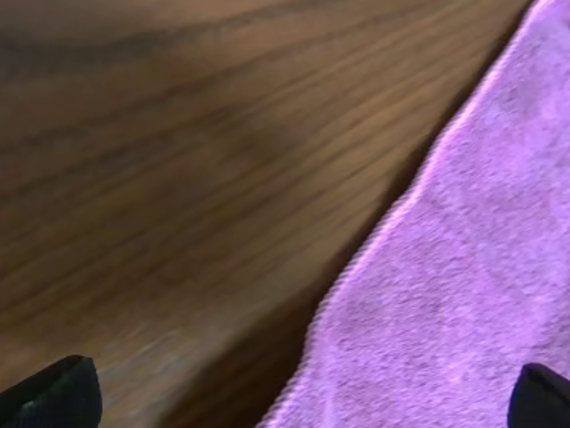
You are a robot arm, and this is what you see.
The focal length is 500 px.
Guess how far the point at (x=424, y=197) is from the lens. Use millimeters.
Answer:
It's roughly 166 millimeters from the lens.
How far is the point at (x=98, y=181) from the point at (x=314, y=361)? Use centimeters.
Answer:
My estimate is 8.1 centimeters.
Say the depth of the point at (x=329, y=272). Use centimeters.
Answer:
It's roughly 15.9 centimeters from the lens.
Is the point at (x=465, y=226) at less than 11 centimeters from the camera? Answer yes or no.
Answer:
no
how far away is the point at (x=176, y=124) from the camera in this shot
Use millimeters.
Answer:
Around 151 millimeters.
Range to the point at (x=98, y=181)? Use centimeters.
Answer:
I'd estimate 14.3 centimeters.
